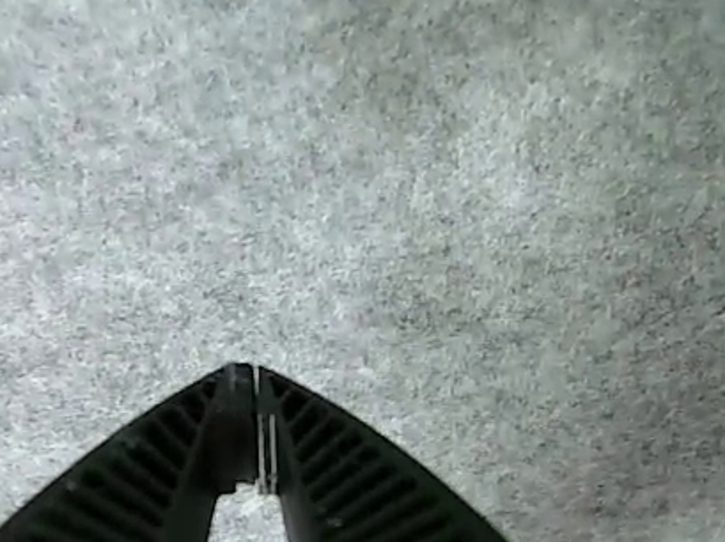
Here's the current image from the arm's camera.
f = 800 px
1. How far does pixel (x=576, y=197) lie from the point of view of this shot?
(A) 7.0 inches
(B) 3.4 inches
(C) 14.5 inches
A
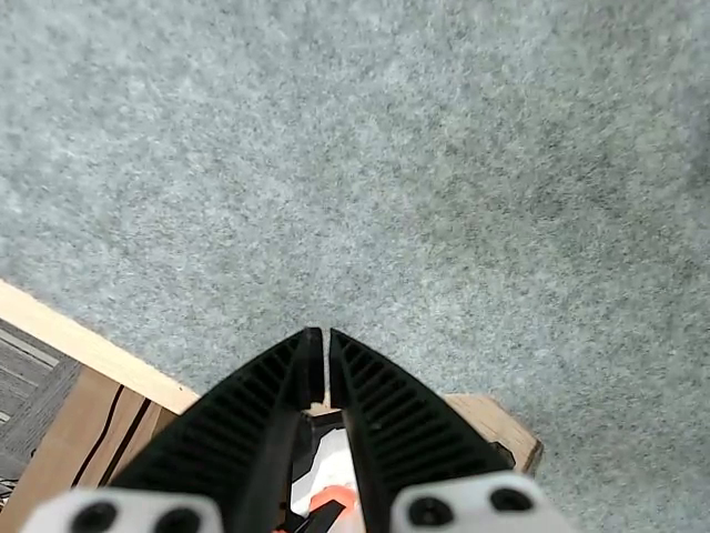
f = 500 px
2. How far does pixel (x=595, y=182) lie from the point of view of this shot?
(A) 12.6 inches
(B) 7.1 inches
B
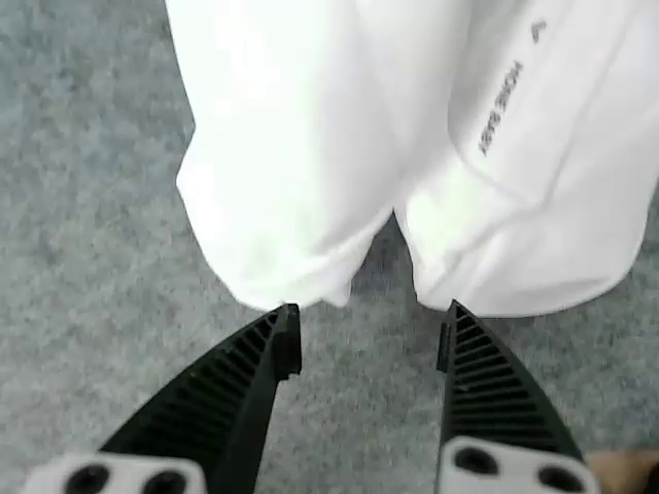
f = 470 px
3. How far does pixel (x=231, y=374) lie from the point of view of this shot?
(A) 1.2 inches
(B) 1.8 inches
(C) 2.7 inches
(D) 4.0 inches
D
